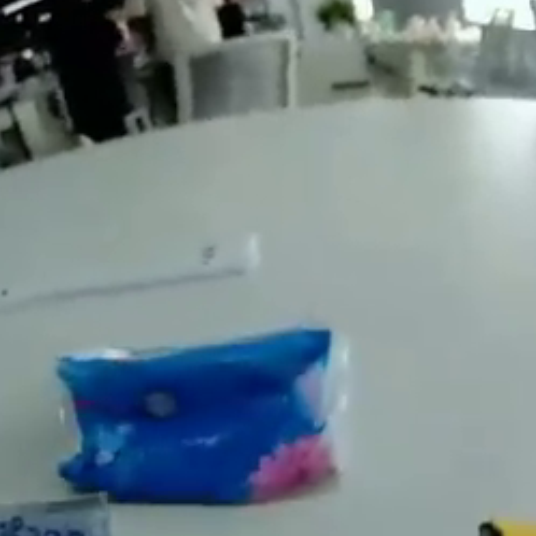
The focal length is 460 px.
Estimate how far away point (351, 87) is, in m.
3.921
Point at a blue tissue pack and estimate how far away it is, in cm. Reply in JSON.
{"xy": [218, 425], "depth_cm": 20.8}
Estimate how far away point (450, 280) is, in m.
0.277
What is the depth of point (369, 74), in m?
3.822
